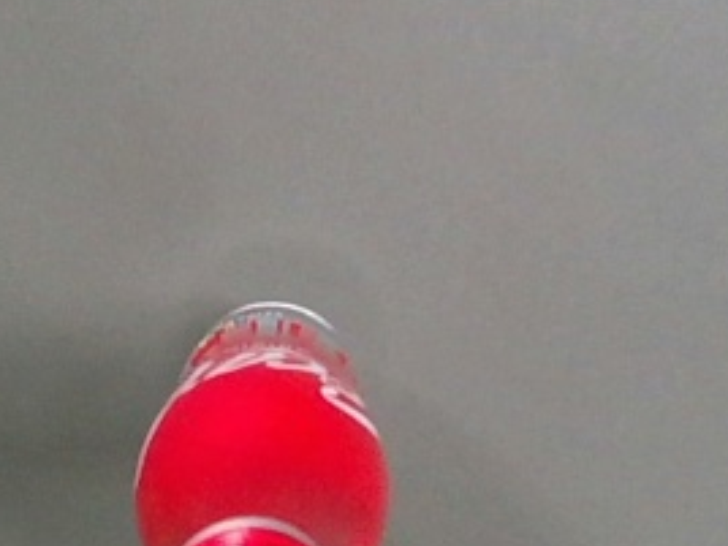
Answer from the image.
### What's the range from the camera to the bottle at pixel (262, 471)? Tell me briefly.
Somewhere near 17.2cm.

### What's the z-distance of the spot at pixel (305, 256) from the camera? Answer in a sentence.
The spot at pixel (305, 256) sits about 37.2cm away.

### Can you tell how far the spot at pixel (465, 273) is from the camera? Tell me briefly.
Close to 37.6cm.

### Give me the depth of the spot at pixel (677, 340). Tell me briefly.
Approximately 38.5cm.

### what is distance of the spot at pixel (493, 327) to the camera
Tell me briefly.
Approximately 38.0cm.

### So how far away from us is the spot at pixel (634, 408) in this picture? Tell me briefly.
Close to 39.0cm.

